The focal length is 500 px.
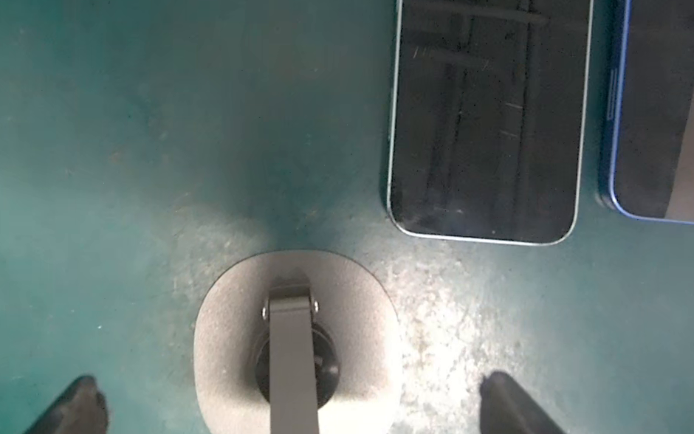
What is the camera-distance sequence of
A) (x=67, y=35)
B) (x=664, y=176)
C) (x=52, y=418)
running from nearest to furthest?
(x=52, y=418) → (x=67, y=35) → (x=664, y=176)

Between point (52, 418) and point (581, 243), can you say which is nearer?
point (52, 418)

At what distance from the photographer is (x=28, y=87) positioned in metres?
0.182

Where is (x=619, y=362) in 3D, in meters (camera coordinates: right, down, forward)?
(0.103, 0.049, 0.219)

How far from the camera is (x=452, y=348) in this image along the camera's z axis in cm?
21.4

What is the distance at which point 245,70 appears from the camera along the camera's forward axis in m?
0.188

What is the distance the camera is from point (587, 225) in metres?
0.210

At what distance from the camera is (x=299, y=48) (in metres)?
0.188

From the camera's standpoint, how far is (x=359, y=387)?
0.214 m

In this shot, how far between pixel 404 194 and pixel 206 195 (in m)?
0.078

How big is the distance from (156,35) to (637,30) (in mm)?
185

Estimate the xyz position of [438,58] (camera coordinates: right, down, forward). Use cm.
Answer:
(3.5, -5.8, 19.1)

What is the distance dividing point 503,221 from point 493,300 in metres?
0.030

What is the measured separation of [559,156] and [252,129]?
0.387 ft

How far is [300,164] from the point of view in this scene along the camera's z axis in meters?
0.196

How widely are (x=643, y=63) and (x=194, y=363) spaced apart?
20.5cm

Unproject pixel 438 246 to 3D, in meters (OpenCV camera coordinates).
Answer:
(0.035, 0.009, 0.207)

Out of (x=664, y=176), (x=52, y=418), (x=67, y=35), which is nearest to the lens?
(x=52, y=418)

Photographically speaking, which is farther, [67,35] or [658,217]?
[658,217]

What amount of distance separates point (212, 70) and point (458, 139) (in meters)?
0.099

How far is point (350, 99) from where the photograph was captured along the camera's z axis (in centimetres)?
19.3

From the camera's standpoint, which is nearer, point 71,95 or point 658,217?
point 71,95

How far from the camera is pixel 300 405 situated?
6.74 inches
